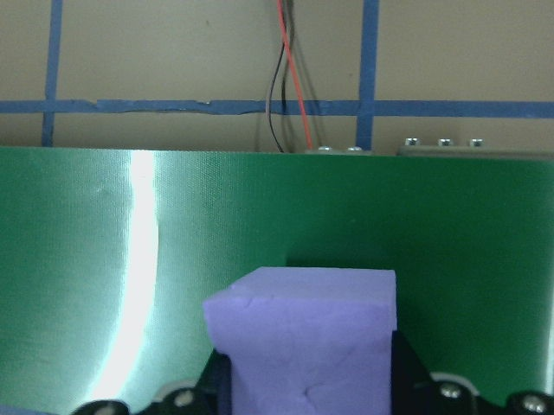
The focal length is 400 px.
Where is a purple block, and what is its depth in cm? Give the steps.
Position in the image: (305, 333)
Edges: (212, 341), (390, 341)
Span in pixels = 390 − 212 = 178 px
Physical span ≈ 6.4 cm
Distance = focal length × physical span / span in pixels = 400 × 6.4 / 178 = 14.4 cm
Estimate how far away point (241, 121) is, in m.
0.28
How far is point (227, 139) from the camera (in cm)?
28.1
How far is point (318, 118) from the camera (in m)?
0.27
